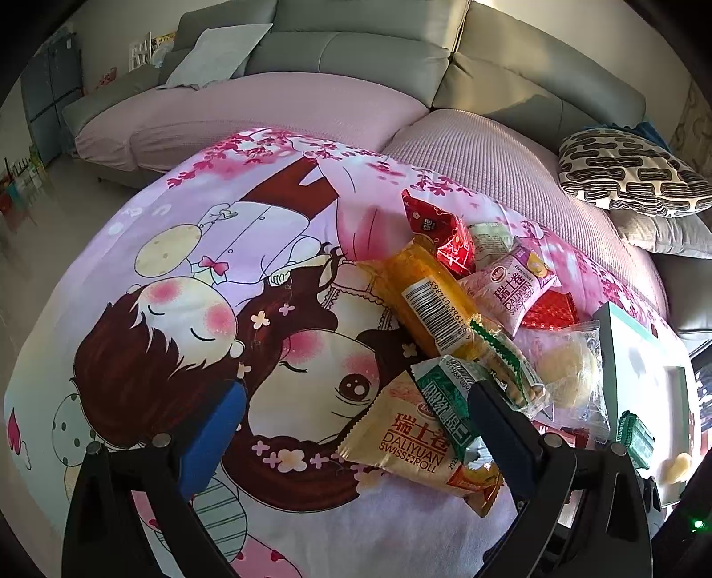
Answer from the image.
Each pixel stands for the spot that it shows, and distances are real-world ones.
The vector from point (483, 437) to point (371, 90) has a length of 85 centimeters.
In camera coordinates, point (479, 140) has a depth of 44 centimeters.
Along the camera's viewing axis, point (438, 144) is 41 centimeters out.
